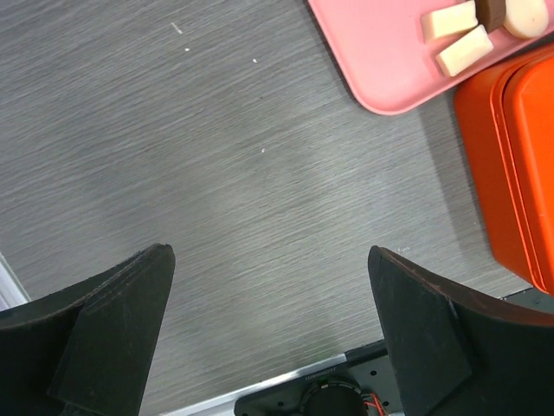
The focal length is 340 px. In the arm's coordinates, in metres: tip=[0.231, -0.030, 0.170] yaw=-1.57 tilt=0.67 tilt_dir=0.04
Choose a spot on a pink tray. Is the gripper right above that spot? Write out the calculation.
Pink tray: pixel (391, 71)
Going straight down, the gripper lands at: (276, 194)
Offset right in the picture ~ 0.093 m
Offset up in the picture ~ 0.101 m
Picture right, in the arm's axes = (cos(yaw), sin(yaw)) = (cos(-1.57), sin(-1.57)) = (0.001, -1.000)
Picture up, in the arm's axes = (-sin(yaw), cos(yaw)) = (1.000, 0.001)
Move = offset right * picture right + offset up * picture up = 0.093 * (0.001, -1.000) + 0.101 * (1.000, 0.001) = (0.101, -0.093) m
Target = tip + move = (0.231, -0.030) + (0.101, -0.093) = (0.332, -0.123) m
Distance to move = sqrt(0.101**2 + (-0.093)**2) = 0.137 m
Lined up (within 0.02 m)? 0.137 >= 0.02, so no
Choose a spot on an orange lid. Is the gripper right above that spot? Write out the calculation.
Orange lid: pixel (530, 91)
Going straight down, the gripper lands at: (276, 194)
Offset right in the picture ~ 0.161 m
Offset up in the picture ~ 0.078 m
Picture right, in the arm's axes = (cos(yaw), sin(yaw)) = (cos(-1.57), sin(-1.57)) = (0.001, -1.000)
Picture up, in the arm's axes = (-sin(yaw), cos(yaw)) = (1.000, 0.001)
Move = offset right * picture right + offset up * picture up = 0.161 * (0.001, -1.000) + 0.078 * (1.000, 0.001) = (0.078, -0.161) m
Target = tip + move = (0.231, -0.030) + (0.078, -0.161) = (0.309, -0.191) m
Distance to move = sqrt(0.078**2 + (-0.161)**2) = 0.179 m
Lined up (within 0.02 m)? 0.179 >= 0.02, so no
